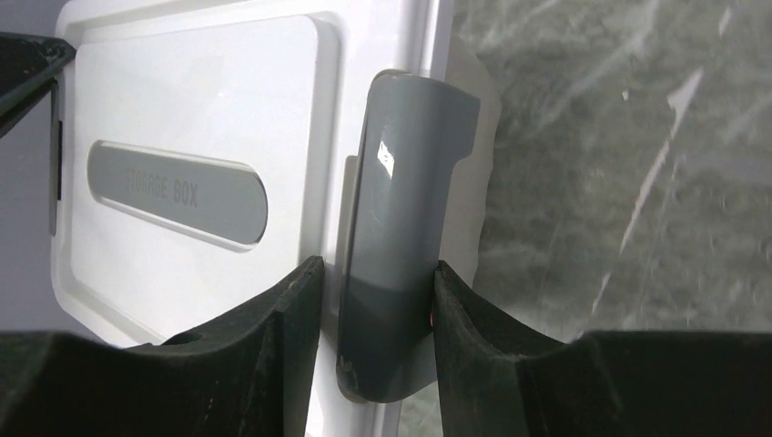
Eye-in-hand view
Q: Hey, is the grey latch at (421,111) within 5 in of your fingertips right now?
A: Yep
